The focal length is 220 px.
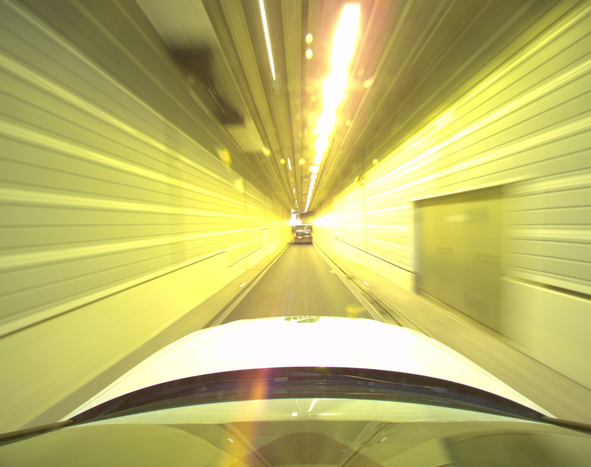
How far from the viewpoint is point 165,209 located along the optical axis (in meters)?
3.69

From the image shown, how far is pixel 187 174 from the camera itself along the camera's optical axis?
14.7 feet

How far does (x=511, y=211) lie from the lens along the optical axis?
8.86ft

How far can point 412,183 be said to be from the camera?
5.11 meters

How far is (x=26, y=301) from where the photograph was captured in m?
1.79

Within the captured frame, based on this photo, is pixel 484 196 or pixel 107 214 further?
pixel 484 196

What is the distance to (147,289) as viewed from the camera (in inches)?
126

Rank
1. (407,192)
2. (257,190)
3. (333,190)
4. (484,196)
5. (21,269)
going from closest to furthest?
(21,269)
(484,196)
(407,192)
(257,190)
(333,190)

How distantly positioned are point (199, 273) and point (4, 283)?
320 cm

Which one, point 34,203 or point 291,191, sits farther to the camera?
point 291,191

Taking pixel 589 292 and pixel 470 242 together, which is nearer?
pixel 589 292

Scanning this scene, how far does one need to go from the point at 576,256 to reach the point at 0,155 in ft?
16.3

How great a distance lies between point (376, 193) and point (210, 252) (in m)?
5.55

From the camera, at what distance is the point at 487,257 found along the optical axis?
3236 millimetres

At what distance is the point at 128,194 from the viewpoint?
290 centimetres

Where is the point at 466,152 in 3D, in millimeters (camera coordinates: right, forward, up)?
(2589, 3430, 1218)

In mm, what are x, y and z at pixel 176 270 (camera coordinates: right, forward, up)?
(-2232, 4012, -685)

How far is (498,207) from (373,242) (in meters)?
5.07

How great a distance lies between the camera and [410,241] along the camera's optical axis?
5.39 meters

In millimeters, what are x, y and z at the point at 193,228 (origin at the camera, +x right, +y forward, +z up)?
(-2232, 4654, 73)

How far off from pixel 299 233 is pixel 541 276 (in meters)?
21.8

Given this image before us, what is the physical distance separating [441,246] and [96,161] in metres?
5.46

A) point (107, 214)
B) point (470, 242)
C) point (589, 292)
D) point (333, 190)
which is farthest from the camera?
point (333, 190)
